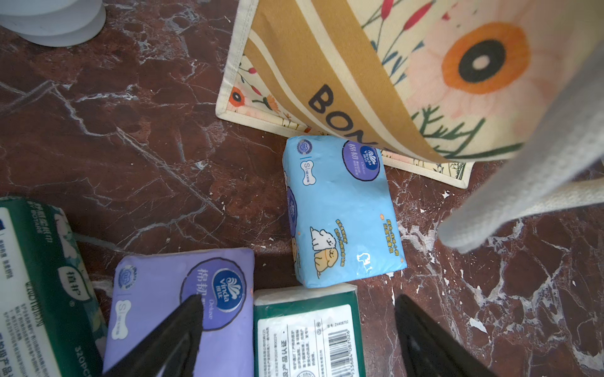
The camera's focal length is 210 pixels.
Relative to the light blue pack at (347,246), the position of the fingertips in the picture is lower.
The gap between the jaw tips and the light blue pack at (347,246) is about 101 mm.
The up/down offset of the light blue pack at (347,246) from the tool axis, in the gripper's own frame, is 40 mm down.
